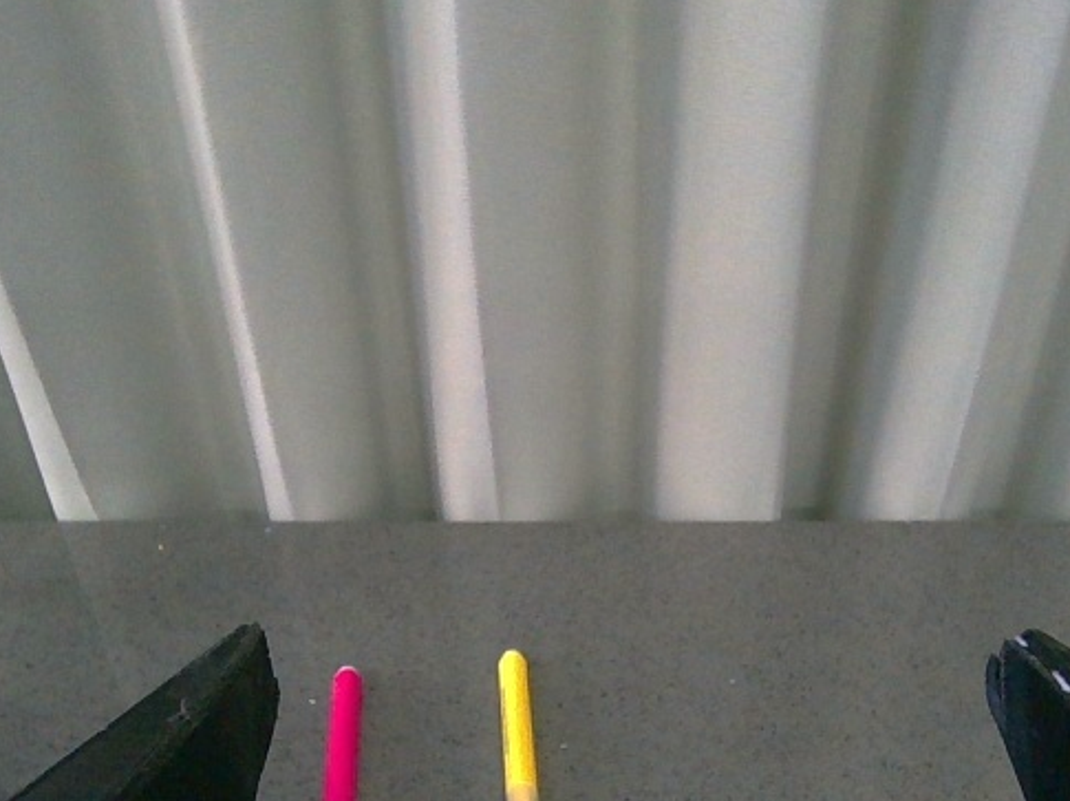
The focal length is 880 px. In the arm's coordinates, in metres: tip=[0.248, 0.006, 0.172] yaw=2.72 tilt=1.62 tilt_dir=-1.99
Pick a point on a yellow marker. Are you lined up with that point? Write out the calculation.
Yellow marker: at (519, 762)
Going straight down, the gripper lands: below the picture
Gap right in the picture ≈ -0.031 m
Gap up in the picture ≈ 0.243 m
Picture right, in the arm's axes = (cos(yaw), sin(yaw)) = (cos(2.72), sin(2.72)) = (-0.912, 0.409)
Picture up, in the arm's axes = (-sin(yaw), cos(yaw)) = (-0.409, -0.912)
Move = gap right * picture right + gap up * picture up = -0.031 * (-0.912, 0.409) + 0.243 * (-0.409, -0.912) = (-0.071, -0.234) m
New position = tip + move = (0.248, 0.006) + (-0.071, -0.234) = (0.177, -0.228) m
Distance to move = sqrt((-0.071)^2 + (-0.234)^2) = 0.245 m
Lined up (within 0.02 m)? 0.245 >= 0.02, so no
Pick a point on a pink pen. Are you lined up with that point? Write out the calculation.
Pink pen: at (343, 735)
Going straight down, the gripper lands: below the picture
Gap right in the picture ≈ -0.123 m
Gap up in the picture ≈ 0.259 m
Picture right, in the arm's axes = (cos(yaw), sin(yaw)) = (cos(2.72), sin(2.72)) = (-0.912, 0.409)
Picture up, in the arm's axes = (-sin(yaw), cos(yaw)) = (-0.409, -0.912)
Move = gap right * picture right + gap up * picture up = -0.123 * (-0.912, 0.409) + 0.259 * (-0.409, -0.912) = (0.006, -0.287) m
New position = tip + move = (0.248, 0.006) + (0.006, -0.287) = (0.254, -0.281) m
Distance to move = sqrt(0.006^2 + (-0.287)^2) = 0.287 m
Lined up (within 0.02 m)? 0.287 >= 0.02, so no
